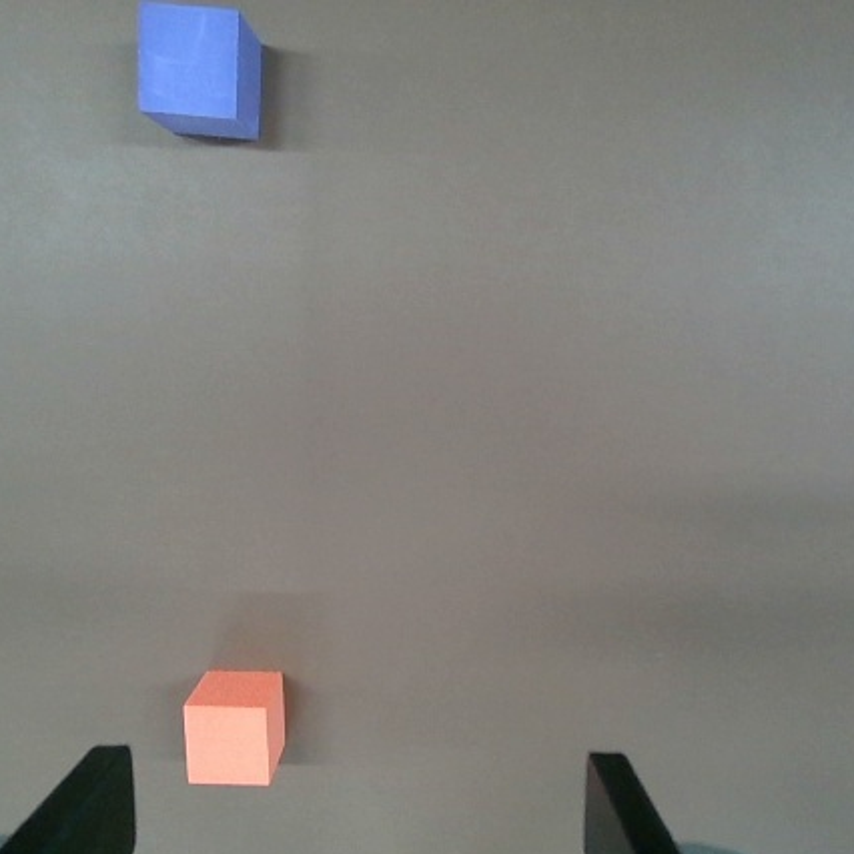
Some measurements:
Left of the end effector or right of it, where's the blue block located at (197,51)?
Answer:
left
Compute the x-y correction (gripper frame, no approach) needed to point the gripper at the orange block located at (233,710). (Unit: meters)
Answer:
left: 0.118 meters; down: 0.147 meters
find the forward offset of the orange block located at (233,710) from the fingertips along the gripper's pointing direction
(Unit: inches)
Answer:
14.9 inches
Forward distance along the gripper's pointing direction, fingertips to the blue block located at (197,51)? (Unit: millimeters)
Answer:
326 millimeters
